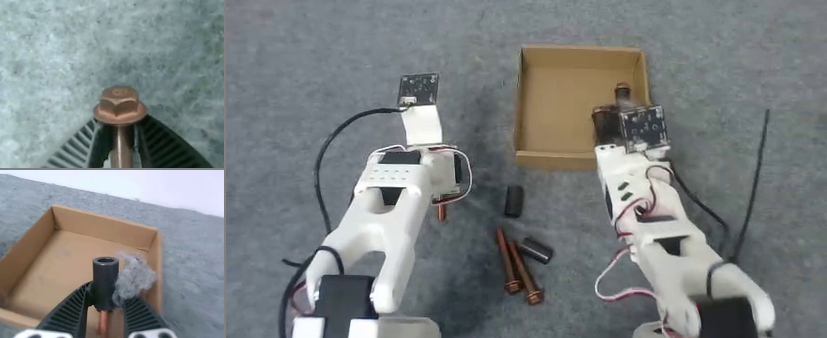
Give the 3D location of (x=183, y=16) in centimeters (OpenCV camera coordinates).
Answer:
(3.3, -3.1, 12.7)

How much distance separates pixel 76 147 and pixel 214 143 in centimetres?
6.8

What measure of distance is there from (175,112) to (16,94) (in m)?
0.074

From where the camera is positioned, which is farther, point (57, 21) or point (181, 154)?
point (57, 21)

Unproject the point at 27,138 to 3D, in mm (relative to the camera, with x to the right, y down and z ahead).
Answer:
(-39, 25, 137)

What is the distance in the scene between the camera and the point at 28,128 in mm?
137

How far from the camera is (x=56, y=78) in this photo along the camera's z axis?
136 mm

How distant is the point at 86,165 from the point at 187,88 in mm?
61

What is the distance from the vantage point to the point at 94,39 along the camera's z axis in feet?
0.438

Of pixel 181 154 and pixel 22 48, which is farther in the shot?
pixel 22 48

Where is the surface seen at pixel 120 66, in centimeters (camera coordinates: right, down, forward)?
(0.4, -0.8, 13.3)

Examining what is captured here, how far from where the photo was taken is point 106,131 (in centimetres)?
11.9

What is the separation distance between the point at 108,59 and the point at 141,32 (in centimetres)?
2.0

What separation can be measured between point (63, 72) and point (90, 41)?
0.064ft

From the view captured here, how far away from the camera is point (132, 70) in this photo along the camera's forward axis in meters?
0.133

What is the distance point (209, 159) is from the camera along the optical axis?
13.3 centimetres

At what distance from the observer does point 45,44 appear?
136 mm

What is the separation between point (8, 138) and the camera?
0.138m

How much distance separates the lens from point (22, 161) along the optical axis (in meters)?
0.139

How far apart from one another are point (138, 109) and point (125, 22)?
0.042m

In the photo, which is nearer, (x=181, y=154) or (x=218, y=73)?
(x=181, y=154)
